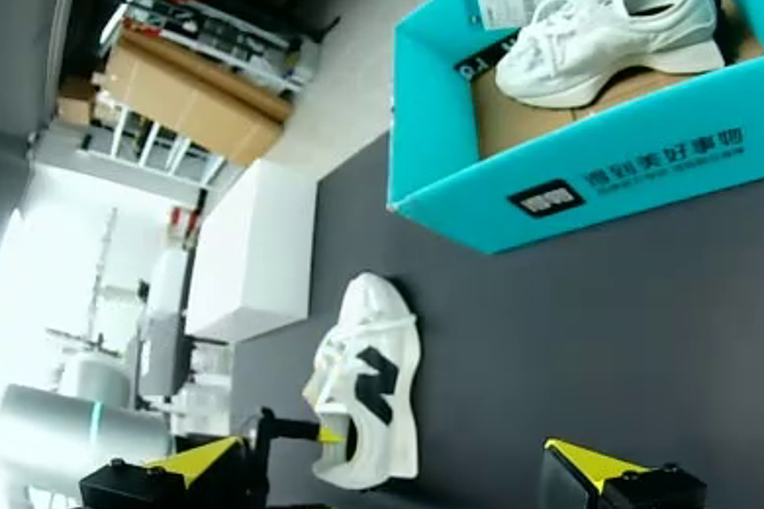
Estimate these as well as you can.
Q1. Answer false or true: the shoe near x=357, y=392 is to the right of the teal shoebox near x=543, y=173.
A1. false

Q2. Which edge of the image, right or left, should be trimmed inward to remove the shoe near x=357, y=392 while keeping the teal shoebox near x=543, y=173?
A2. left

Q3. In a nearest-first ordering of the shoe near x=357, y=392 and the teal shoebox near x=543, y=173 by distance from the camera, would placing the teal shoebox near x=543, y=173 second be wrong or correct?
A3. wrong

